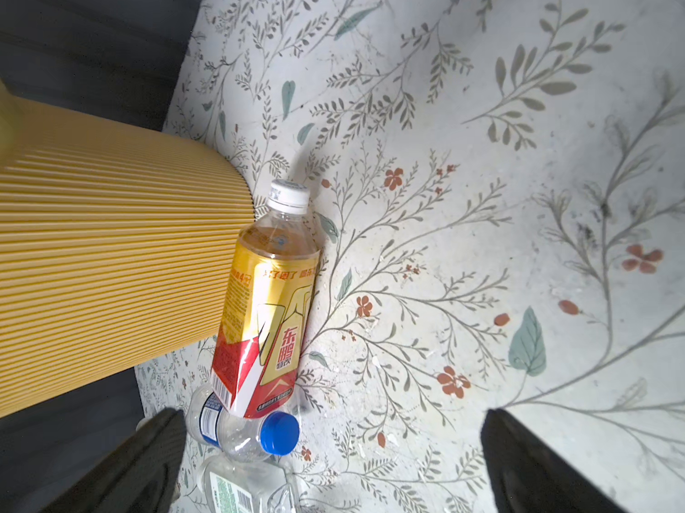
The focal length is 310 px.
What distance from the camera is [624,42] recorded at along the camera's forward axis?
128 mm

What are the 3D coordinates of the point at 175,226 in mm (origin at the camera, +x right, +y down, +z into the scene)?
(-142, -24, 256)

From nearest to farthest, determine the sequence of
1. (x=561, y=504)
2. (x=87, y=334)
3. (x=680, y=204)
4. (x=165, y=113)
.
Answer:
(x=561, y=504) < (x=680, y=204) < (x=87, y=334) < (x=165, y=113)

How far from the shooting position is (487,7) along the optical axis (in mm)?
160

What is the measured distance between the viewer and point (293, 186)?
0.221 metres

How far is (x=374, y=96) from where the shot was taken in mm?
210

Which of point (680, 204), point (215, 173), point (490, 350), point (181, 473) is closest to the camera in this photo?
point (680, 204)

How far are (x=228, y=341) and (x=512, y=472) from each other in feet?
0.687

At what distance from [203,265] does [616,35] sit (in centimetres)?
30.8

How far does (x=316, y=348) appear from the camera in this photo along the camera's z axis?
27.4 cm

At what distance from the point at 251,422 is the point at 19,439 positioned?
675 millimetres

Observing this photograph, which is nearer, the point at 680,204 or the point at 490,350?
the point at 680,204

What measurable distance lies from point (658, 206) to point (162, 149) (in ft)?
1.147

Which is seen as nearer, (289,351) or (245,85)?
(289,351)

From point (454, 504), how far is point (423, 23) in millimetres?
278

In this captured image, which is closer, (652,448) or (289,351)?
(652,448)

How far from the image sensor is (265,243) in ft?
0.719

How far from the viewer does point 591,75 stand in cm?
13.6

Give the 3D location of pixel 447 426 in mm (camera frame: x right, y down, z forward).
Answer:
(66, 100, 197)

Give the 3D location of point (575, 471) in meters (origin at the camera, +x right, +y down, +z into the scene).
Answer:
(0.051, 0.044, 0.069)

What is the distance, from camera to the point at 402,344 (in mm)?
214

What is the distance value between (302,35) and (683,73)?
0.235m

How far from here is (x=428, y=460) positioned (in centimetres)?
20.8
